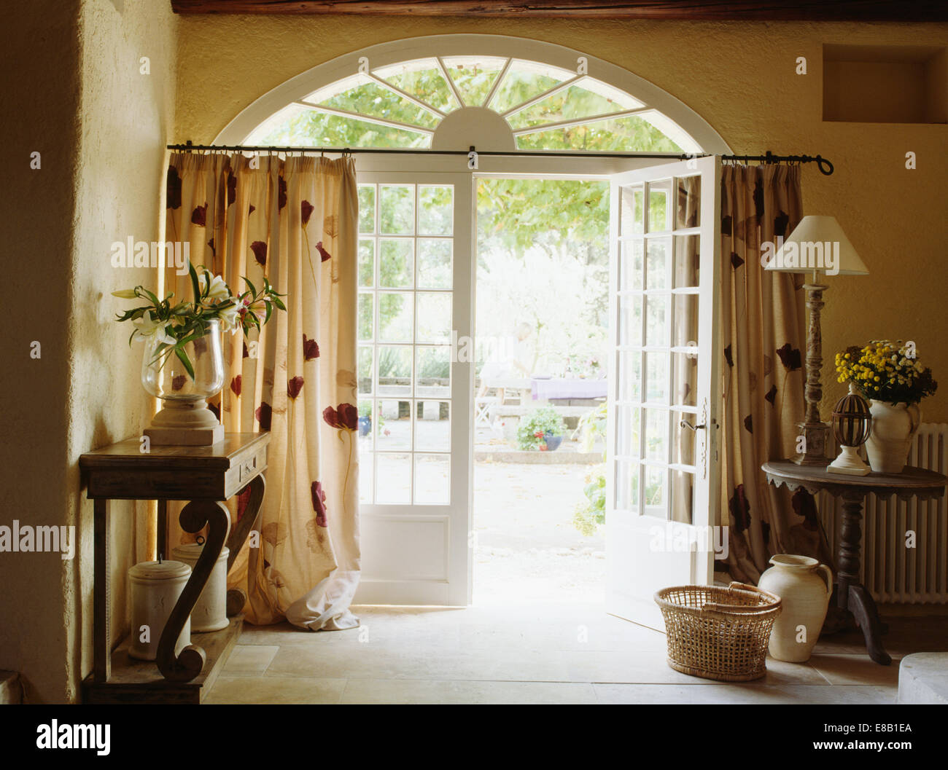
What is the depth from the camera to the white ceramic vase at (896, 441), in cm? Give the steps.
Edge pixels: (892, 403), (892, 473)
Actual size parallel to the image plane ~ 32.0 cm
Apparent size = 473 - 403 = 70 px
Focal length ~ 820 px
Depth = focal length * actual size / apparent size = 820 * 32.0 / 70 = 374.9 cm
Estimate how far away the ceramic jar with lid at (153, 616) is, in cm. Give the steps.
Edge pixels: (152, 560), (152, 661)
Actual size parallel to the image plane ~ 39.4 cm
Apparent size = 661 - 560 = 101 px
Depth = focal length * actual size / apparent size = 820 * 39.4 / 101 = 319.9 cm
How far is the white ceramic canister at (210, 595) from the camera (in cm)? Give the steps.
Edge pixels: (200, 543), (200, 633)
Actual size parallel to the image plane ~ 39.2 cm
Apparent size = 633 - 543 = 90 px
Depth = focal length * actual size / apparent size = 820 * 39.2 / 90 = 357.2 cm
